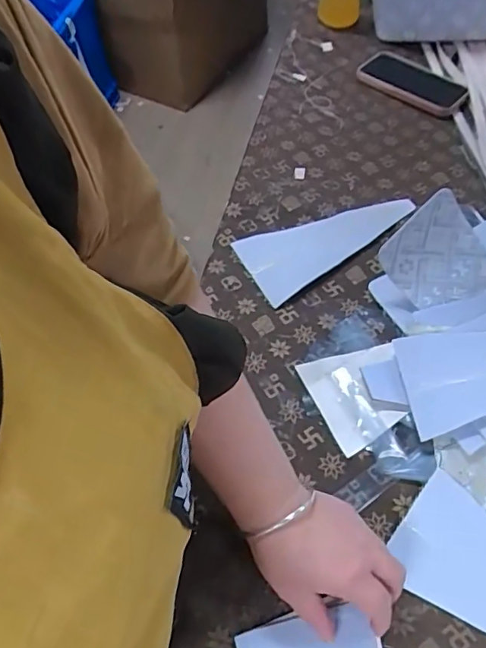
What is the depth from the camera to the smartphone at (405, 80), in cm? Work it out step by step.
Edges: (365, 61), (461, 105)
Real size parallel to the image plane ≈ 16.4 cm
Size in the image = √((461 - 365)² + (105 - 61)²) = 106 px
Focal length ≈ 510 px
Distance = focal length · real size / size in the image = 510 · 16.4 / 106 = 78.9 cm
